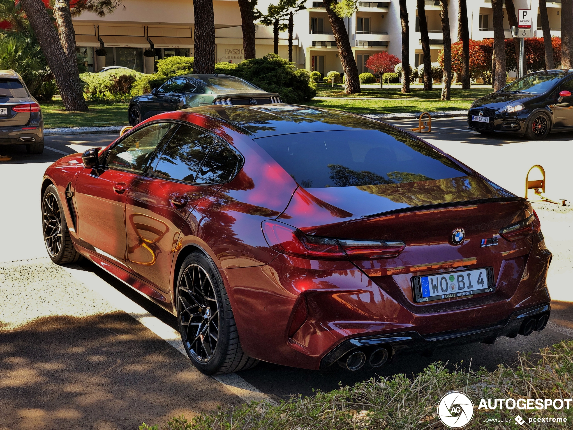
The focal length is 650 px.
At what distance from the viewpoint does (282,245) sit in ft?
10.8

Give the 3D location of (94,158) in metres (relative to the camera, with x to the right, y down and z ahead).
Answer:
(-1.55, -0.46, 5.27)

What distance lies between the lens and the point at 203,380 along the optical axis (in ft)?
12.6

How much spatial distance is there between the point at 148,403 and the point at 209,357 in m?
0.45

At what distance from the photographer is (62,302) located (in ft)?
17.0

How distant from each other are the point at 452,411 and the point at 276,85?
24259 mm

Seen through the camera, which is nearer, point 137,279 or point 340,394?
point 340,394

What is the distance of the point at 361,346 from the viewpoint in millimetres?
3164

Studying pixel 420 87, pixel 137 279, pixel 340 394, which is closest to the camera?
pixel 340 394

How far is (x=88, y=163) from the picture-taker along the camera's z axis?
17.3ft

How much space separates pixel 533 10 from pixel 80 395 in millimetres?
68463

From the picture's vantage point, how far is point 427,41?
37156mm

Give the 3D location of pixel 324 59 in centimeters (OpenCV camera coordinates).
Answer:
(422, -1742, 7306)

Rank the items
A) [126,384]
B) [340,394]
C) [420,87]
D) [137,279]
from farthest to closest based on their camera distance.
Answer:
[420,87] → [137,279] → [126,384] → [340,394]

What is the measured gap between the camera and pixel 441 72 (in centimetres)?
5453

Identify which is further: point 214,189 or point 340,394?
point 214,189

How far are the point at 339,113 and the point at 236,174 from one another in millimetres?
1386

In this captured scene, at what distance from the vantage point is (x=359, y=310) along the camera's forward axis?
10.4ft

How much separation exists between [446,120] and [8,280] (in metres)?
19.0

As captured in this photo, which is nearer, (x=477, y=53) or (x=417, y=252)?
(x=417, y=252)

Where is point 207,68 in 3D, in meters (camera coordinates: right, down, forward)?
(-2.82, -5.20, 23.19)

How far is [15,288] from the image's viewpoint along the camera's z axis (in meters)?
5.52

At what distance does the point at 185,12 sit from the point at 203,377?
4575cm
